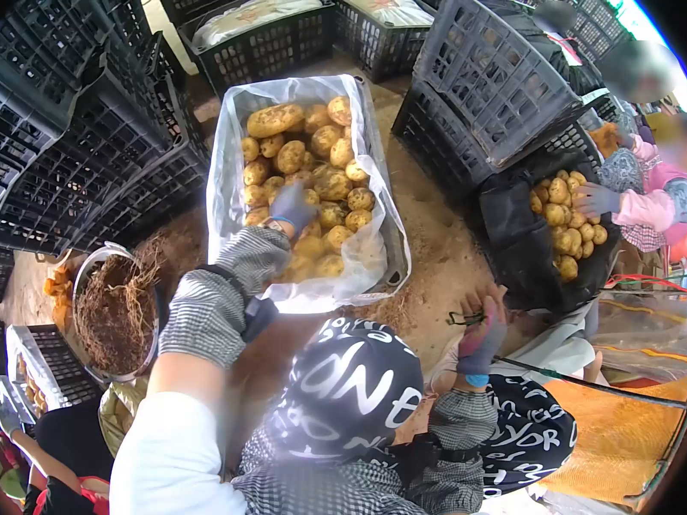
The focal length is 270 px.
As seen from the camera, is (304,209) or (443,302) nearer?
(304,209)

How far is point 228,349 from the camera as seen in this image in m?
0.250

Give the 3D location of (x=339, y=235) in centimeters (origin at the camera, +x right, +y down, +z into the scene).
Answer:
(-0.7, -4.4, 52.0)

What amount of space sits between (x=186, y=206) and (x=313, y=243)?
456 millimetres

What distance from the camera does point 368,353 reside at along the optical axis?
0.221 meters

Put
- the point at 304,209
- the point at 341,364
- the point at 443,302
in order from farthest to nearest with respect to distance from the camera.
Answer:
the point at 443,302
the point at 304,209
the point at 341,364

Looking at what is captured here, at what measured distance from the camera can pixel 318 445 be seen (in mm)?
228

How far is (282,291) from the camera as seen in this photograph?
0.440 meters

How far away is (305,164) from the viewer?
0.654 meters

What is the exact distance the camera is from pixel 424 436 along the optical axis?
0.338 metres

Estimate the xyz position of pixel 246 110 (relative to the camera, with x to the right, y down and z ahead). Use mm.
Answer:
(-240, -376, 563)

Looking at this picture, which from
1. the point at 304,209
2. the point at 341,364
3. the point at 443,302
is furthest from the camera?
the point at 443,302

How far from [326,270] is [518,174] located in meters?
0.541

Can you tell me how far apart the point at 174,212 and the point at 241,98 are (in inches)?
16.26

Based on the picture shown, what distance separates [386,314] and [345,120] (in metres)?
0.528

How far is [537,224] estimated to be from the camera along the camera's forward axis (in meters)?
0.510

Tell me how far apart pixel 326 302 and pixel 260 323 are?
11.4 cm

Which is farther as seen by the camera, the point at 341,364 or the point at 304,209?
the point at 304,209

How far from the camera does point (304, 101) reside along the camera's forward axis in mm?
590

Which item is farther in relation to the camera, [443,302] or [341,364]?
[443,302]

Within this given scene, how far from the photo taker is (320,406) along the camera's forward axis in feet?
0.708

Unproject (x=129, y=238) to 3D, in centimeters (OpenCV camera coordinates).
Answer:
(-72.3, -6.9, 68.1)

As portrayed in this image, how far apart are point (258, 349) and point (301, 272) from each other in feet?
1.140
